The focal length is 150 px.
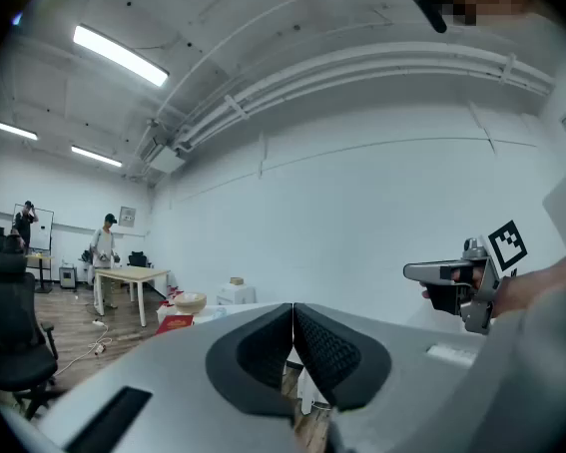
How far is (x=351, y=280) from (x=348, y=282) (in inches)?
1.21

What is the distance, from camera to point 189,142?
6.970ft

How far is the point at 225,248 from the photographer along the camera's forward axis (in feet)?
6.376

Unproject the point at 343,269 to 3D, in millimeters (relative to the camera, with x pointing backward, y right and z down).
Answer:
(-1181, 509, 369)

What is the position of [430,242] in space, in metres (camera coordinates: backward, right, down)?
(-0.856, 1.132, 0.130)

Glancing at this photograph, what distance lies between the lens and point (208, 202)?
231.1 centimetres

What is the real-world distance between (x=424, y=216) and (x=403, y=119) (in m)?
1.001

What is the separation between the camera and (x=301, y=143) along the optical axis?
1.593 m

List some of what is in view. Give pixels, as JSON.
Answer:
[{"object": "person", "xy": [103, 244]}, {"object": "tan table", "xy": [125, 276]}]

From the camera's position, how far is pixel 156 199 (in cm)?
395.2

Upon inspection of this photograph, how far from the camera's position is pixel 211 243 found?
2.118 meters

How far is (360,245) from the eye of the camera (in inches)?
44.82

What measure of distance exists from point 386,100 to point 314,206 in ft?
4.811

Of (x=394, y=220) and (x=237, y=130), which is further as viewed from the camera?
(x=237, y=130)

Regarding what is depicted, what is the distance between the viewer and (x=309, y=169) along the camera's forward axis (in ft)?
4.825

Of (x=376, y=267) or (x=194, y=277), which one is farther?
(x=194, y=277)

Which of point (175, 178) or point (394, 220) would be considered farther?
point (175, 178)

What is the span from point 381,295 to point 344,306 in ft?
1.050
